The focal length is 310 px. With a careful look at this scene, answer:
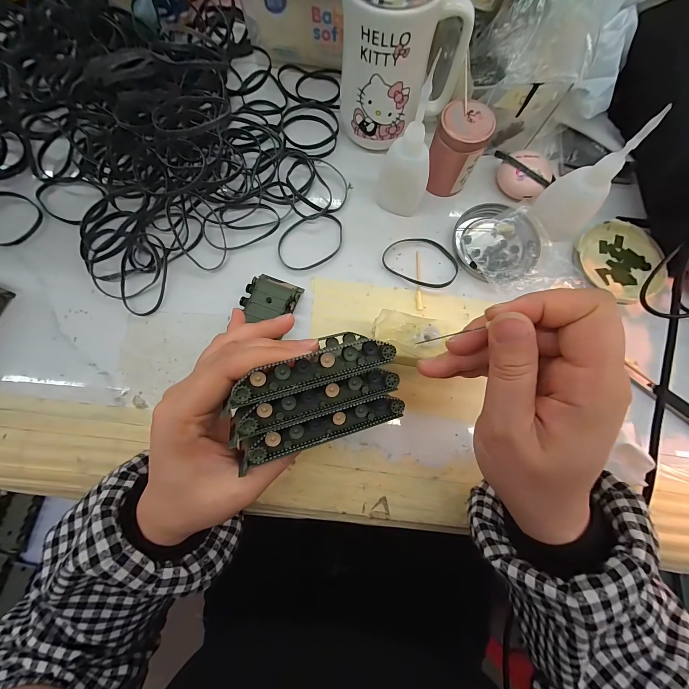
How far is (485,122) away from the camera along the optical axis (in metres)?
0.251

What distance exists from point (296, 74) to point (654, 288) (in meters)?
0.420

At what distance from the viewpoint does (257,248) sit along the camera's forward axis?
0.958 feet

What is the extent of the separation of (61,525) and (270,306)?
207 millimetres

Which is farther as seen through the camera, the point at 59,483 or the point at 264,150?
the point at 264,150

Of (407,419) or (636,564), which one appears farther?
(407,419)

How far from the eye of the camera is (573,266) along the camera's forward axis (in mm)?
281

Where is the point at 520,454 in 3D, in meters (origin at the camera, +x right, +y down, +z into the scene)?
(0.081, 0.050, 0.141)

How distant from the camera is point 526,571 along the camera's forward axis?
0.165 meters

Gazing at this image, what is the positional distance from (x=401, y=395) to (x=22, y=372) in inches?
12.90

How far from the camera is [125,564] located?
0.167 metres

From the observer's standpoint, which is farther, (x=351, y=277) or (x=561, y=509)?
(x=351, y=277)

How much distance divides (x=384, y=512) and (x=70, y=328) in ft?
1.026

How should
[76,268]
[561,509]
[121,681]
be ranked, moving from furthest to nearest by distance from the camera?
[76,268], [121,681], [561,509]

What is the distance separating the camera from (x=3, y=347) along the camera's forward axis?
0.271 m

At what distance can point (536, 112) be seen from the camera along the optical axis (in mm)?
285

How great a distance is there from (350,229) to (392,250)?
4.5cm

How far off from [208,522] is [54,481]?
0.549ft

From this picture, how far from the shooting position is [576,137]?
31.6 cm

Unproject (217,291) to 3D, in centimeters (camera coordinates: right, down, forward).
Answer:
(-11.8, -4.9, 28.4)

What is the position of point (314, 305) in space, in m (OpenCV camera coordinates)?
(-0.027, -0.036, 0.278)

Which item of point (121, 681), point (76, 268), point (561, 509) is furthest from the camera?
point (76, 268)

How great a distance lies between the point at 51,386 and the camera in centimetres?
26.2
